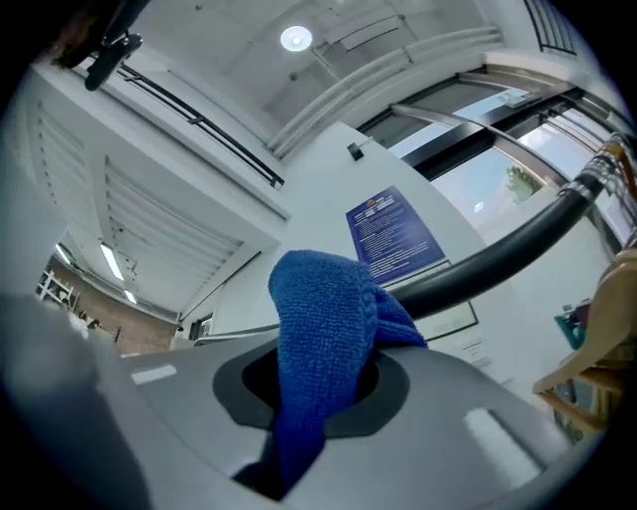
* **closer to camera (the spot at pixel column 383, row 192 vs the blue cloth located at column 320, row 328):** the blue cloth located at column 320, row 328
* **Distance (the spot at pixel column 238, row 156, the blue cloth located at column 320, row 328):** 2.185m
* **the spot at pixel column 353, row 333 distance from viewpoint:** 0.062m
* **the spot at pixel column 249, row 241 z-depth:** 1.189m
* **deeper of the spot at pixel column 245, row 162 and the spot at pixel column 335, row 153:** the spot at pixel column 245, row 162
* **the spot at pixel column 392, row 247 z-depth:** 0.540m
